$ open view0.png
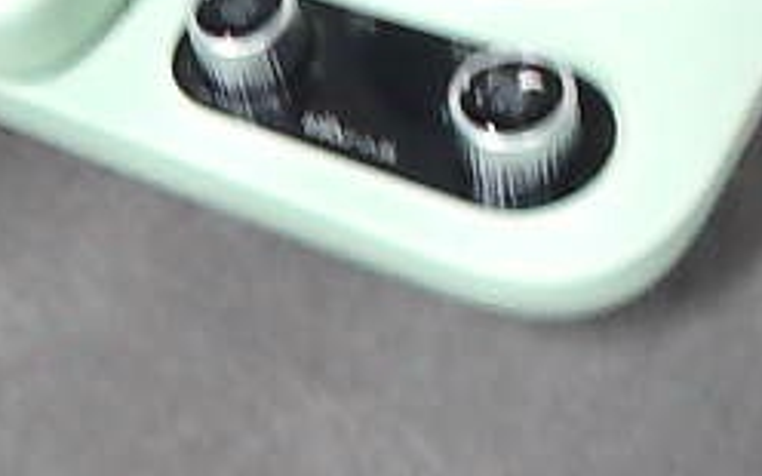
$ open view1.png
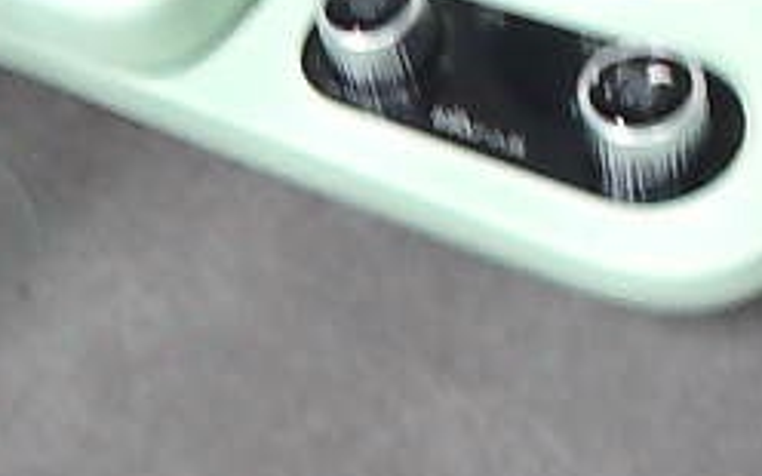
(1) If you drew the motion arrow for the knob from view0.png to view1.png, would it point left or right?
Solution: right
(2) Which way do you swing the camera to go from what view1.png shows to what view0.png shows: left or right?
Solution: right
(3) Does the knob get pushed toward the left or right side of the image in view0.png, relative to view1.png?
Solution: left
